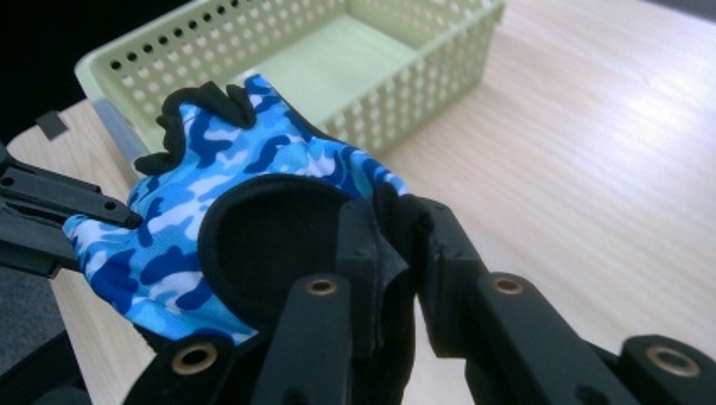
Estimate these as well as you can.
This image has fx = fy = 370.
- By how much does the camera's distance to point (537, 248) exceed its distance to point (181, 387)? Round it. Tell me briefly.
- Just about 20 cm.
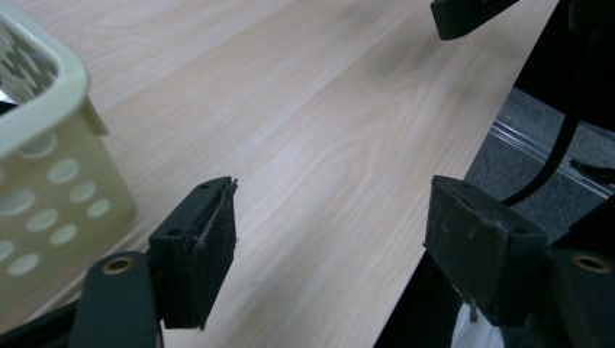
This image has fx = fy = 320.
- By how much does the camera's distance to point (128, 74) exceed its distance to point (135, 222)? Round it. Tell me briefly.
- Just about 5 cm.
